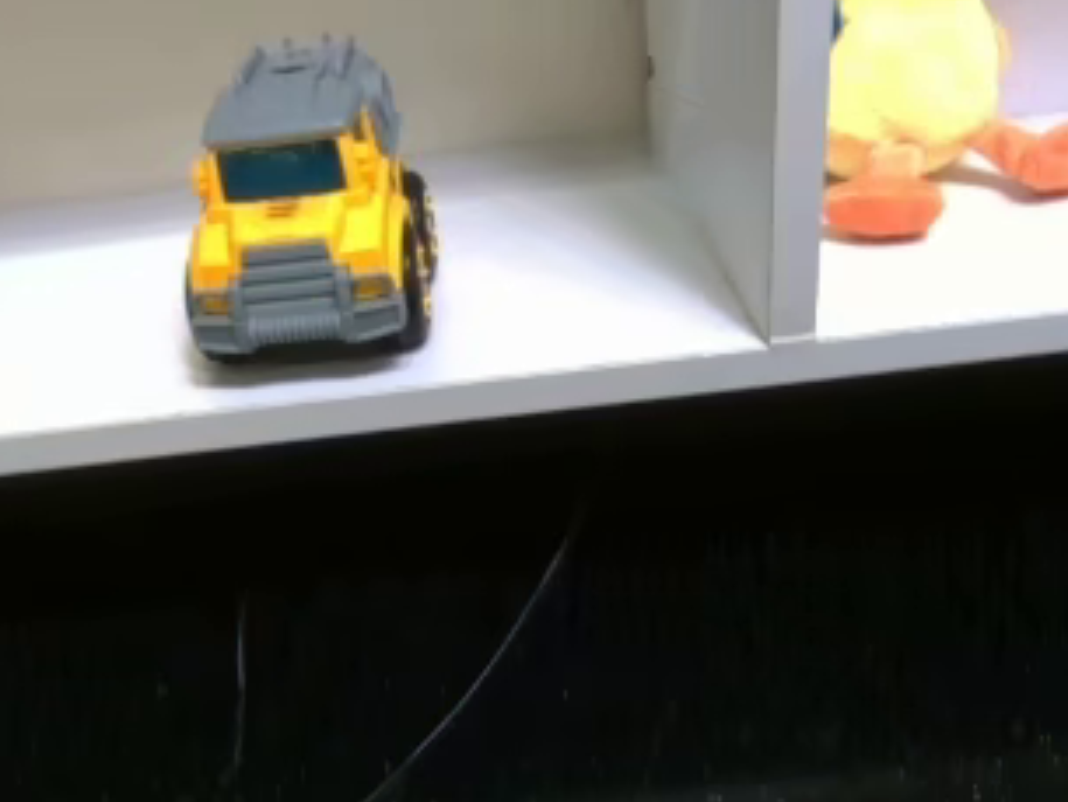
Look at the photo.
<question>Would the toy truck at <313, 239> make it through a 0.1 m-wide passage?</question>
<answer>Yep.</answer>
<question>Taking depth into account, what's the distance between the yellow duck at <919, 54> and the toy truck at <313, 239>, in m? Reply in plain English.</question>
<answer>Straight-line distance, the yellow duck at <919, 54> to the toy truck at <313, 239>: 0.190 m.</answer>
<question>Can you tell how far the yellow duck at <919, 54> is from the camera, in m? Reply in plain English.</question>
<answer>The distance from the camera to the yellow duck at <919, 54> is 0.336 m.</answer>
